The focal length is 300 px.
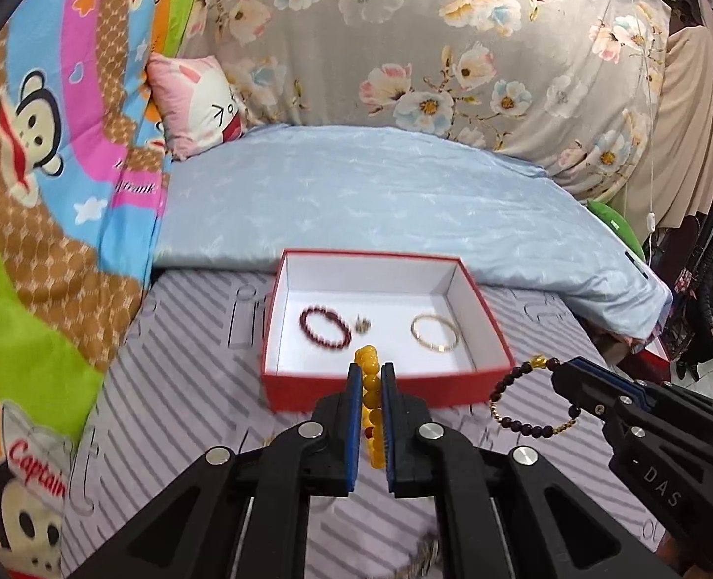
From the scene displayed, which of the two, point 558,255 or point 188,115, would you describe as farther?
point 188,115

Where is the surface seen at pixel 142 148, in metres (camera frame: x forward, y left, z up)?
(0.516, 0.499, 0.324)

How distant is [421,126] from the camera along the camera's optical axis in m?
1.02

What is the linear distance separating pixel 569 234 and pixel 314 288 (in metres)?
0.67

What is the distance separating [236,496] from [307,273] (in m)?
0.34

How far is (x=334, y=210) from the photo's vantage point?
51.8 cm

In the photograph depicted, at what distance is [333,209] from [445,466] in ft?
1.63

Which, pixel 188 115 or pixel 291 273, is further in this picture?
pixel 188 115

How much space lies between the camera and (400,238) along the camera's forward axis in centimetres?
46.7

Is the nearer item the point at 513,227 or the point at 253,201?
the point at 253,201

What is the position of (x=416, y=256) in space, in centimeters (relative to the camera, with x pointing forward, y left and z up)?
(38.1, -7.6, 4.3)

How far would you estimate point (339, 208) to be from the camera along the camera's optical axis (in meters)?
0.52

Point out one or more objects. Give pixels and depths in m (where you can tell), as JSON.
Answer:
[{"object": "dark red bead bracelet", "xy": [325, 325]}, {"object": "red box", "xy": [292, 392], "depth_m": 0.238}, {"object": "striped bed sheet", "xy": [183, 416], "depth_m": 0.239}, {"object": "silvery chain", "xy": [400, 577]}, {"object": "thin gold bangle", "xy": [435, 332]}, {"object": "small charm", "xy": [362, 324], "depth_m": 0.356}]

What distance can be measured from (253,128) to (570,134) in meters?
1.23

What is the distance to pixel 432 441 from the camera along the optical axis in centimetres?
6.8

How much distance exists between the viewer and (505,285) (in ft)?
1.48

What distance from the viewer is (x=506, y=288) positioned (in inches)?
17.71

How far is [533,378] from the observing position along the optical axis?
0.32 m
